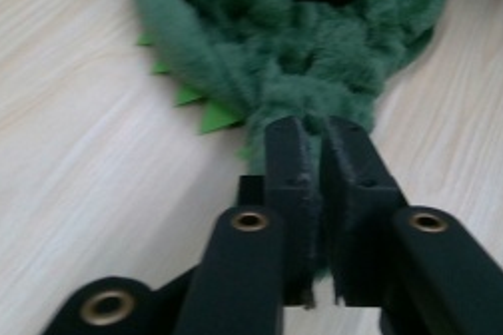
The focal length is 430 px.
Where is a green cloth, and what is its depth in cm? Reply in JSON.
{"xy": [284, 24], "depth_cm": 20.5}
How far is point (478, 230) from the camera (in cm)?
21.5
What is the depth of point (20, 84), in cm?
20.9
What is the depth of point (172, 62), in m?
0.22
